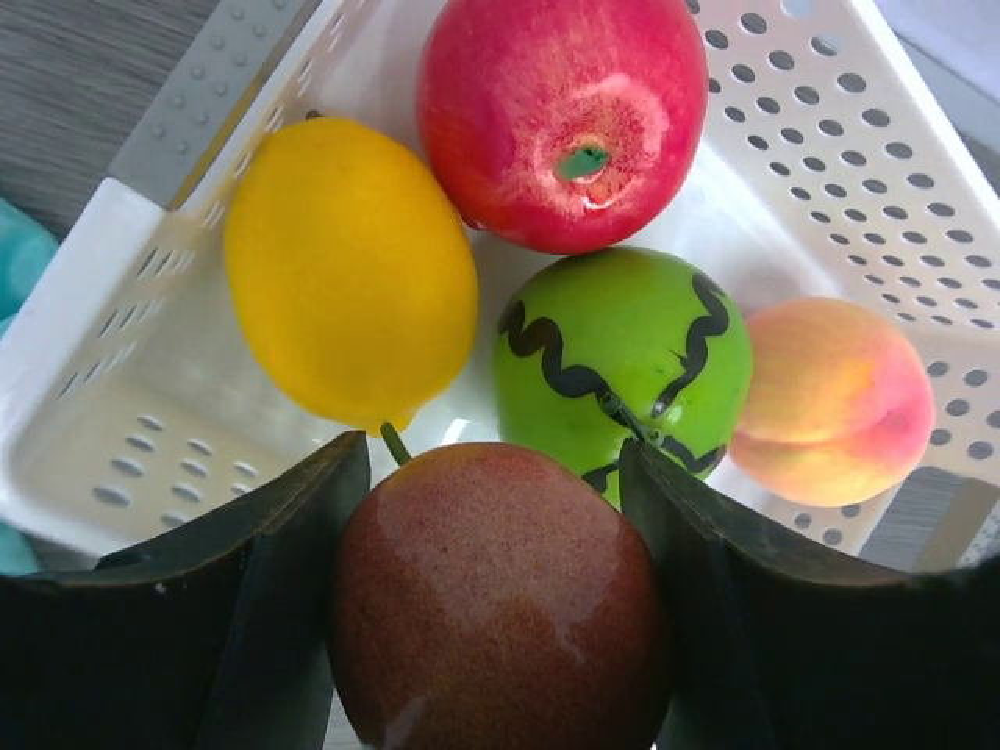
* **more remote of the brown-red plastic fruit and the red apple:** The red apple
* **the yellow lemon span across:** 6.1 centimetres
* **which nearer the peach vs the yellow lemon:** The yellow lemon
